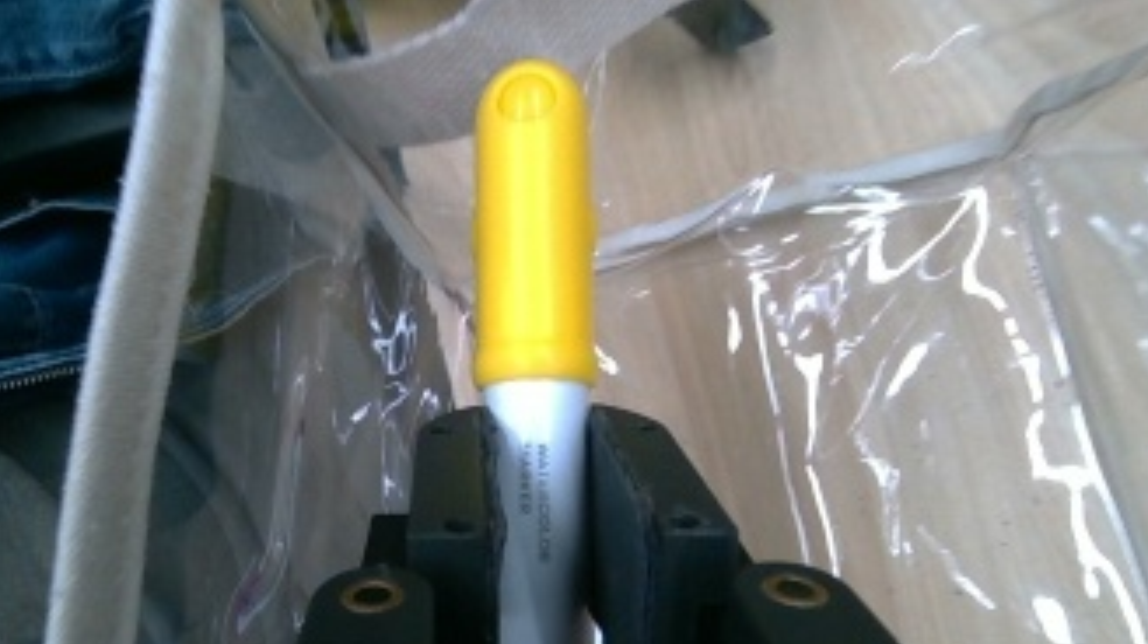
Measured across, the yellow-capped marker at (537, 215) comes to 18 mm.
Relative to the camera, the yellow-capped marker at (537, 215) sits at a depth of 111 mm.
The estimated length of the yellow-capped marker at (537, 215) is 48 mm.
